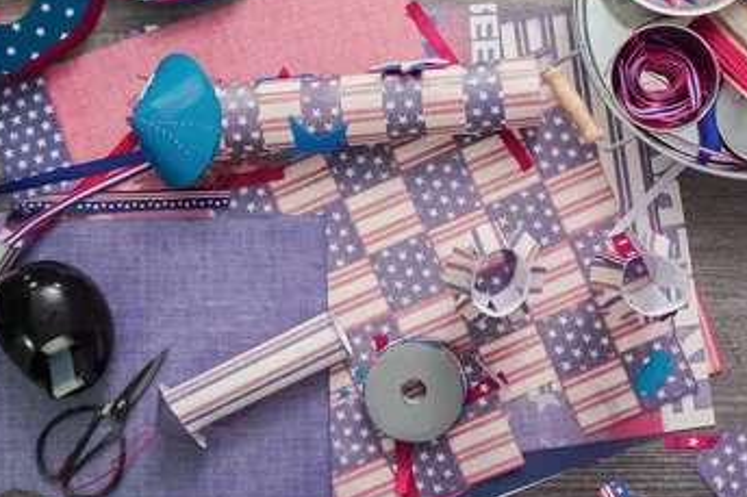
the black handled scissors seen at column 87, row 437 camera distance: 115.1 cm.
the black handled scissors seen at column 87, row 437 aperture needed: 6.0 cm.
